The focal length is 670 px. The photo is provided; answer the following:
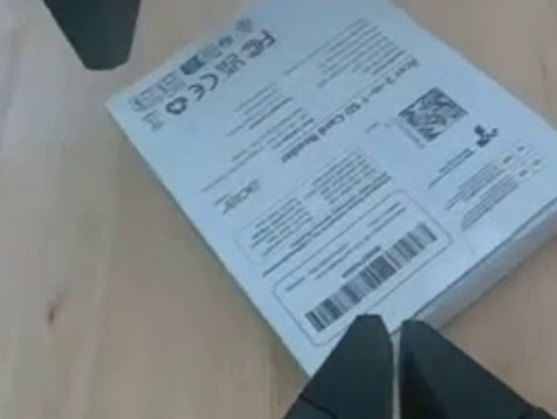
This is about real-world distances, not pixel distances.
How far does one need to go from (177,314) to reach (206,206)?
0.030m

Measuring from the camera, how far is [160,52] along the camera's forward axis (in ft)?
0.779

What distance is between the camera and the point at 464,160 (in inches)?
6.30

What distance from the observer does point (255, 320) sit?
0.173 m

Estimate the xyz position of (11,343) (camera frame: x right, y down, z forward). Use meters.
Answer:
(-0.074, 0.037, 0.193)

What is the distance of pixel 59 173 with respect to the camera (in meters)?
0.222

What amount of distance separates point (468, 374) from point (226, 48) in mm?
146

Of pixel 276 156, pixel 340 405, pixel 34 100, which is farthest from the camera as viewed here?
pixel 34 100

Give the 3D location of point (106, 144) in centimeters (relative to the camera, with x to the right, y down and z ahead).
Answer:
(-5.4, -2.0, 22.2)

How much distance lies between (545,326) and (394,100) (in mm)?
69

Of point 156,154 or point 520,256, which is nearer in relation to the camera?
point 520,256

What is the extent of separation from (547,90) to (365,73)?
5.1cm

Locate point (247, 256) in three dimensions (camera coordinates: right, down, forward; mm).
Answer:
(-7, 11, 165)

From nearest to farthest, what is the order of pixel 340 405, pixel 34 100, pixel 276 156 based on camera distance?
pixel 340 405 < pixel 276 156 < pixel 34 100

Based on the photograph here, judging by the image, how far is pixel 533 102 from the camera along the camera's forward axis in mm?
181

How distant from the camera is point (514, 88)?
7.29 inches

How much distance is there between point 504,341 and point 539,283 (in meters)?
0.017

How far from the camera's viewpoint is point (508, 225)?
0.485ft

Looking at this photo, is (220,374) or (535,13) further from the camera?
(535,13)

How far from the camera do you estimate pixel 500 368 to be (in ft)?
0.482

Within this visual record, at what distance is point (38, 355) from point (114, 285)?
2.7 centimetres

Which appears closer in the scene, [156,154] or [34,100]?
[156,154]

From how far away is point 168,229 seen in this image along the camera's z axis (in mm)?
197
